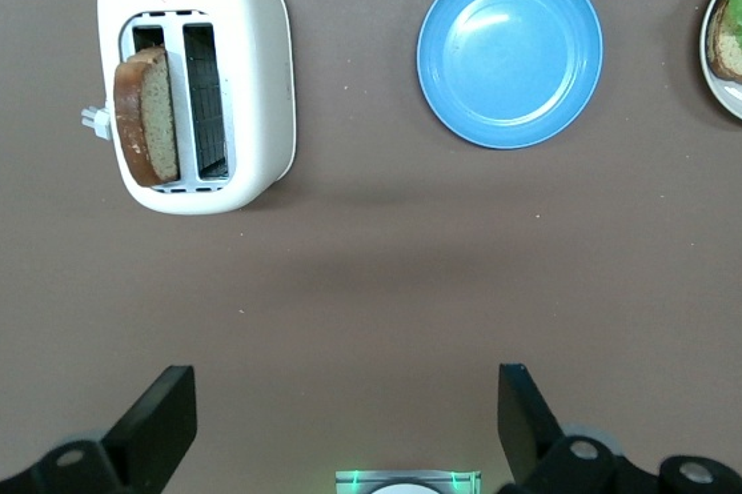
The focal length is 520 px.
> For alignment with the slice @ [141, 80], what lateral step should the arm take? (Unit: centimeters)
left by 16.7 centimeters
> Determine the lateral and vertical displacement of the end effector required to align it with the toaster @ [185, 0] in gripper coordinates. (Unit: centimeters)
left by 14.5 centimeters; up by 18.3 centimeters
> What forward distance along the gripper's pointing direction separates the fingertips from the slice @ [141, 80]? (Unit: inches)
8.9 inches
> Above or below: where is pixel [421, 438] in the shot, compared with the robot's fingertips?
below
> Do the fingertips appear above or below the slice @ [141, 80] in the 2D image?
below
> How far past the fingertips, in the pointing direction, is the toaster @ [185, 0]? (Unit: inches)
10.2 inches
